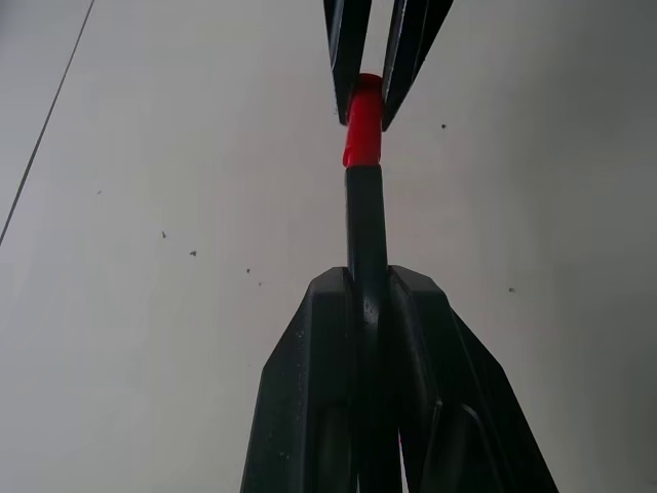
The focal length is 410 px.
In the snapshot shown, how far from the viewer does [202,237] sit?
0.167 meters

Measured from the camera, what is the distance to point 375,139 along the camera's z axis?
0.106 m

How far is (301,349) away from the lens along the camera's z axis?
0.216 feet

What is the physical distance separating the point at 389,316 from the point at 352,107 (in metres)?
0.061

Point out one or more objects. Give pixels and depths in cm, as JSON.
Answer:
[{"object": "marker", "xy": [364, 216], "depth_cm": 9.6}]

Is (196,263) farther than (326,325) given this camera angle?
Yes

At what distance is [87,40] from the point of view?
248 mm

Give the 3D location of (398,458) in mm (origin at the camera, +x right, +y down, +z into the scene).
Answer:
(12, 37, 71)

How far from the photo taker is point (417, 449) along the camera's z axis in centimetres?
6.4

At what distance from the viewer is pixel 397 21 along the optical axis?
10.1 centimetres

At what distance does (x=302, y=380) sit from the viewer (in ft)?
0.200

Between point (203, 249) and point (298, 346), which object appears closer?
point (298, 346)

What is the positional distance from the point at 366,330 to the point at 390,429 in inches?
0.74

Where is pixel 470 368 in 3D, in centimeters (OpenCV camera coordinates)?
(2.2, 1.9, 6.4)

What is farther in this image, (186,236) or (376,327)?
(186,236)

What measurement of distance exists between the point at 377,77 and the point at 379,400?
0.087 metres

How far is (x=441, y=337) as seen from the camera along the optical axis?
6.7 centimetres
